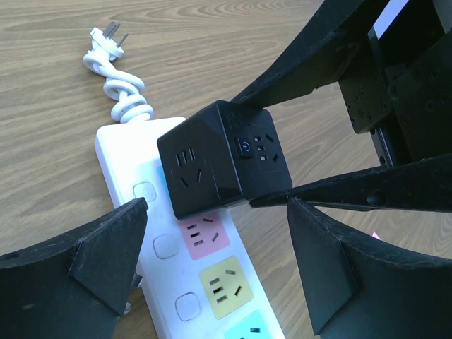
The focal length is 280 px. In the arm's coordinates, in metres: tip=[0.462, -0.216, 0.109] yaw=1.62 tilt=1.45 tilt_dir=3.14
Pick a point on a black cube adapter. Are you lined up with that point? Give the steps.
Black cube adapter: at (223, 160)
Spot straight below the gripper: (211, 208)
Error right in the picture ≈ -0.001 m
Error up in the picture ≈ 0.019 m
Picture right, in the arm's axes = (cos(yaw), sin(yaw)) = (cos(1.62), sin(1.62)) = (-0.049, 0.999)
Picture up, in the arm's axes = (-sin(yaw), cos(yaw)) = (-0.999, -0.049)
Move = error right × picture right + error up × picture up = -0.001 × (-0.049, 0.999) + 0.019 × (-0.999, -0.049) = (-0.019, -0.002) m
Goal = tip + move = (0.462, -0.216) + (-0.019, -0.002) = (0.443, -0.218) m
Length of the move = √((-0.019)² + (-0.002)²) = 0.019 m
Lined up (within 0.02 m)? 0.019 < 0.02, so yes
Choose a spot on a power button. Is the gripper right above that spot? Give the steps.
Power button: at (242, 143)
Spot straight below the gripper: (211, 208)
Error right in the picture ≈ 0.009 m
Error up in the picture ≈ 0.031 m
Picture right, in the arm's axes = (cos(yaw), sin(yaw)) = (cos(1.62), sin(1.62)) = (-0.049, 0.999)
Picture up, in the arm's axes = (-sin(yaw), cos(yaw)) = (-0.999, -0.049)
Move = error right × picture right + error up × picture up = 0.009 × (-0.049, 0.999) + 0.031 × (-0.999, -0.049) = (-0.031, 0.007) m
Goal = tip + move = (0.462, -0.216) + (-0.031, 0.007) = (0.431, -0.209) m
Length of the move = √((-0.031)² + 0.007²) = 0.032 m
Lined up (within 0.02 m)? 0.032 ≥ 0.02, so no
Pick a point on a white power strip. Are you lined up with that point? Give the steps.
White power strip: at (203, 289)
Spot straight below the gripper: (211, 208)
Error right in the picture ≈ 0.017 m, after correcting for the viewing angle (in raw pixels, the point is left of the landing spot)
Error up in the picture ≈ -0.034 m
Picture right, in the arm's axes = (cos(yaw), sin(yaw)) = (cos(1.62), sin(1.62)) = (-0.049, 0.999)
Picture up, in the arm's axes = (-sin(yaw), cos(yaw)) = (-0.999, -0.049)
Move = error right × picture right + error up × picture up = 0.017 × (-0.049, 0.999) + (-0.034) × (-0.999, -0.049) = (0.033, 0.019) m
Goal = tip + move = (0.462, -0.216) + (0.033, 0.019) = (0.495, -0.197) m
Length of the move = √(0.033² + 0.019²) = 0.038 m
Lined up (within 0.02 m)? 0.038 ≥ 0.02, so no
